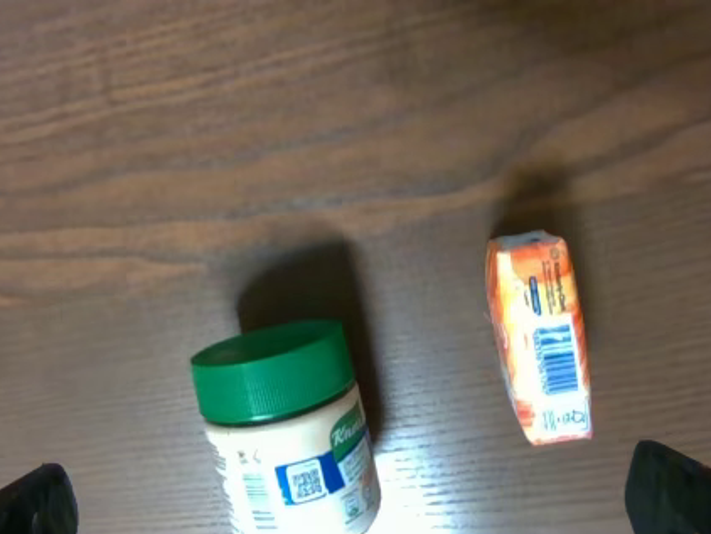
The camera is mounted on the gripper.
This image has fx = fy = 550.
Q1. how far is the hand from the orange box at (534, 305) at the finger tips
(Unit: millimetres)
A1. About 124 mm.

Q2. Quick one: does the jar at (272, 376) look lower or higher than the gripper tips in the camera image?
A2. Higher.

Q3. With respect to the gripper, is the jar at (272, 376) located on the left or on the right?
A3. Left.

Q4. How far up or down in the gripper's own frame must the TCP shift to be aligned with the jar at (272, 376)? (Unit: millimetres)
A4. Down: 38 mm.

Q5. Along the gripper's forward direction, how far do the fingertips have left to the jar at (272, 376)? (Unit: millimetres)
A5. About 100 mm.

